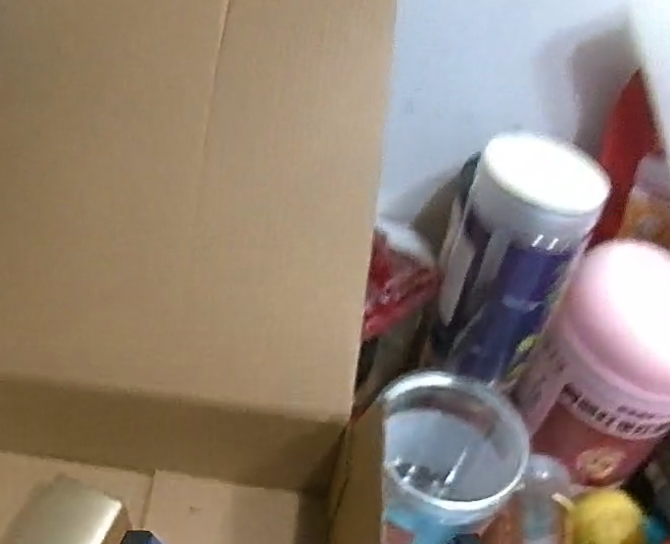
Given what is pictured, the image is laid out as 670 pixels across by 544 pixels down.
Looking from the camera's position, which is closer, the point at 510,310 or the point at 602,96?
the point at 510,310

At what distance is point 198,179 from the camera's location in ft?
0.991

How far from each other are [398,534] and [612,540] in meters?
0.145

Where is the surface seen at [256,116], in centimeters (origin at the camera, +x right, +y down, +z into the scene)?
(-3.7, -7.7, 30.4)

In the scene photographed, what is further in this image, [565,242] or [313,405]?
[313,405]

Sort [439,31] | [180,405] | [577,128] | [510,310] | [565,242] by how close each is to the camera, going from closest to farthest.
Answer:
[565,242] → [510,310] → [180,405] → [439,31] → [577,128]

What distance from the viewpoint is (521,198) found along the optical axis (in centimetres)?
24.8

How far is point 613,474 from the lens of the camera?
1.158 feet

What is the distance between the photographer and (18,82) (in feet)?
0.985

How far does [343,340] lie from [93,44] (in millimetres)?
203

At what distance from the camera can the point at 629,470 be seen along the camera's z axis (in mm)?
357

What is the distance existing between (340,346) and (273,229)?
65mm

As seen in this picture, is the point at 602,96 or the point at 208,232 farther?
the point at 602,96

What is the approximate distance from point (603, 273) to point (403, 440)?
144 millimetres

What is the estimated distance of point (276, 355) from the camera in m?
0.303

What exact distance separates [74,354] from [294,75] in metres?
0.178

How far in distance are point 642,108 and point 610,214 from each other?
0.244 feet

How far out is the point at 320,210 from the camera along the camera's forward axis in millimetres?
304

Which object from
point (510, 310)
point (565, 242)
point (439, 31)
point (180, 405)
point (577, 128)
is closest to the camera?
point (565, 242)

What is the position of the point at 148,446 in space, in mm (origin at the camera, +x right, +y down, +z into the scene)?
(-105, 97, 335)

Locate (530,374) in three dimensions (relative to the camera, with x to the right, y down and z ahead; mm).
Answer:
(118, 59, 365)

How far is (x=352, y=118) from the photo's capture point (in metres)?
0.305

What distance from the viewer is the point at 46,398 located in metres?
0.307
